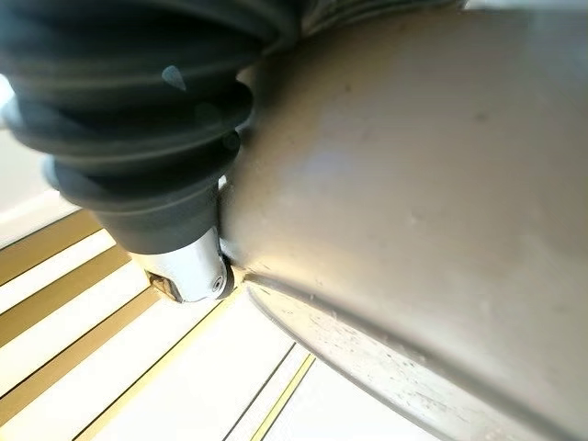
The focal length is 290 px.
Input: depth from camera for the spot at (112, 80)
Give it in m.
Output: 0.06 m
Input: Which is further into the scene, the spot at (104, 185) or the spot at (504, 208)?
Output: the spot at (104, 185)
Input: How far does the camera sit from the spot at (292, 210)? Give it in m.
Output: 0.08 m
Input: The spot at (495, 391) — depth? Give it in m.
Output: 0.07 m
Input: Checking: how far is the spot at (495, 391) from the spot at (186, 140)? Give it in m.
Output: 0.09 m
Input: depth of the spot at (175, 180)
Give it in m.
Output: 0.08 m
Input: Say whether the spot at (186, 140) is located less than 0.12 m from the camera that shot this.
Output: yep
